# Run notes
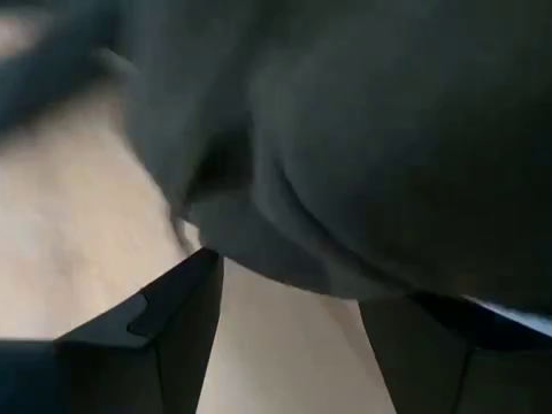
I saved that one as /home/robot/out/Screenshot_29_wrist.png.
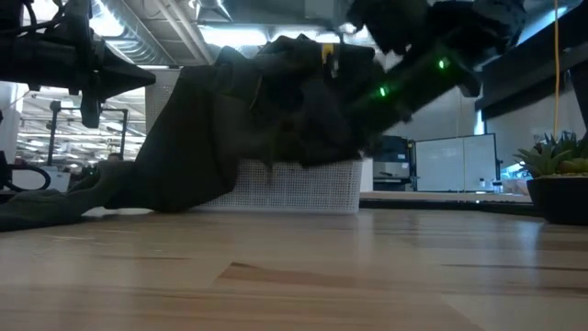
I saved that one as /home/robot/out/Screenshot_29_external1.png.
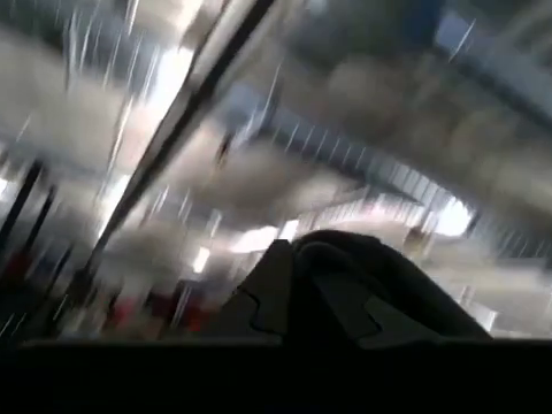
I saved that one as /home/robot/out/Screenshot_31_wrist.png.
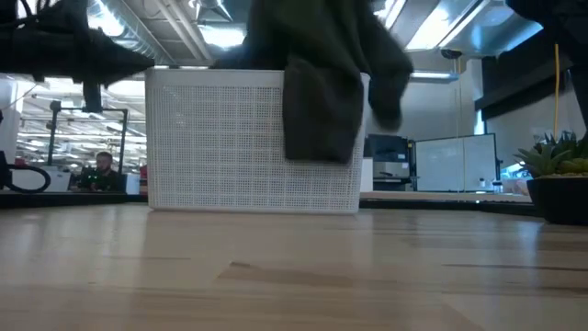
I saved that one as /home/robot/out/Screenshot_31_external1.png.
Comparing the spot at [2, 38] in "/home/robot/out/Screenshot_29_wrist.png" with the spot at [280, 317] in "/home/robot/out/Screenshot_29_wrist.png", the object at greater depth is the spot at [2, 38] in "/home/robot/out/Screenshot_29_wrist.png".
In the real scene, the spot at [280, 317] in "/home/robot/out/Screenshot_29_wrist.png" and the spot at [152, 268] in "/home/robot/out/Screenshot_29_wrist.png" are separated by 6.4 cm, point to point.
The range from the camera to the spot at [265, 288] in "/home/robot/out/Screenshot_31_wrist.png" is 7.6 cm.
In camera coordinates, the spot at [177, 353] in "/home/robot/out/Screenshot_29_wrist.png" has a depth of 6.4 cm.
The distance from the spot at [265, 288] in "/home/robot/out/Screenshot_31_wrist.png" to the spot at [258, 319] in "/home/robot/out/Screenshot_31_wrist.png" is 1.3 cm.
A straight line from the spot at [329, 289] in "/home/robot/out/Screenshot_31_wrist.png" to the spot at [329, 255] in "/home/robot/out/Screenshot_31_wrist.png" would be 2.0 cm long.
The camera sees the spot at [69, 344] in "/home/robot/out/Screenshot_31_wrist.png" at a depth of 3.4 cm.
